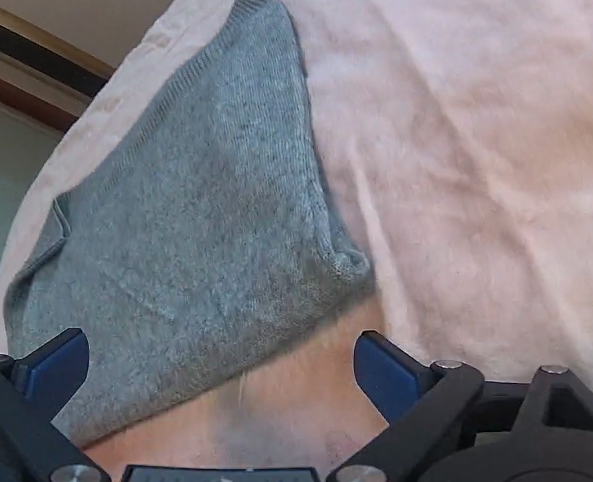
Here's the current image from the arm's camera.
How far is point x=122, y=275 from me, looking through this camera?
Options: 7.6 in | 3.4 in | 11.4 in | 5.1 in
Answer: 11.4 in
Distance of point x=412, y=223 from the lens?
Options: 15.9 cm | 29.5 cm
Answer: 15.9 cm
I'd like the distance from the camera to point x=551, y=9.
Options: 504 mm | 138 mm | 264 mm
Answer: 138 mm
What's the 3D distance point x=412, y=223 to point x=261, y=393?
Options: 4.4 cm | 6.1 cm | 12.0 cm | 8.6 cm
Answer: 8.6 cm
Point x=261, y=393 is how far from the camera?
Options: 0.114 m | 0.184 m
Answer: 0.184 m
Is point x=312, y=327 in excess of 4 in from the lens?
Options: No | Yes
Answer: Yes
